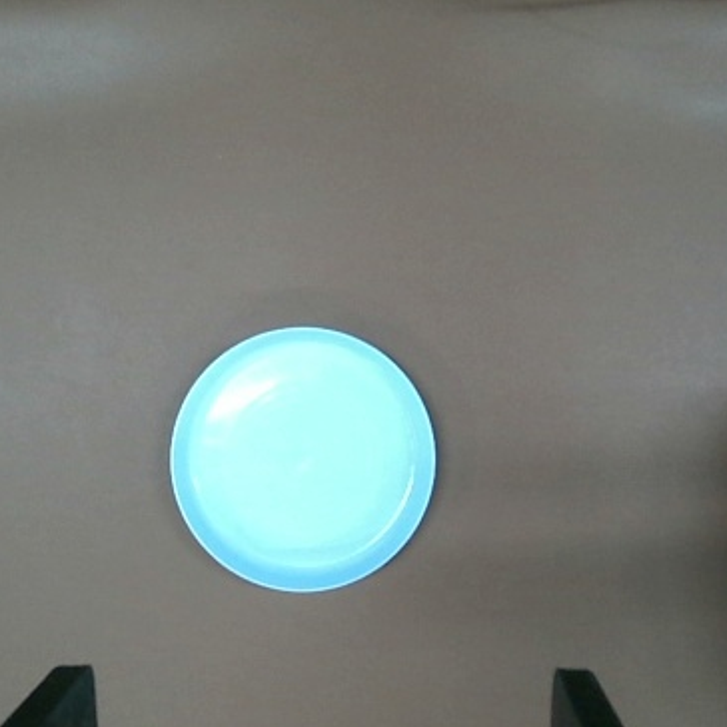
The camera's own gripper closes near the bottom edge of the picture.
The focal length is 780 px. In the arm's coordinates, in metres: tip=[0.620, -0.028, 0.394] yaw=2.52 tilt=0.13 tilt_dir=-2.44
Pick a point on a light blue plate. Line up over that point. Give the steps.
Light blue plate: at (300, 446)
Spot straight below the gripper: (342, 526)
Offset right in the picture ~ -0.029 m
Offset up in the picture ~ 0.058 m
Picture right, in the arm's axes = (cos(yaw), sin(yaw)) = (cos(2.52), sin(2.52)) = (-0.813, 0.582)
Picture up, in the arm's axes = (-sin(yaw), cos(yaw)) = (-0.582, -0.813)
Move = offset right * picture right + offset up * picture up = -0.029 * (-0.813, 0.582) + 0.058 * (-0.582, -0.813) = (-0.010, -0.064) m
Target = tip + move = (0.620, -0.028) + (-0.010, -0.064) = (0.610, -0.092) m
Length of the move = sqrt((-0.010)**2 + (-0.064)**2) = 0.065 m
Already lined up (within 0.02 m)? 0.065 >= 0.02, so no
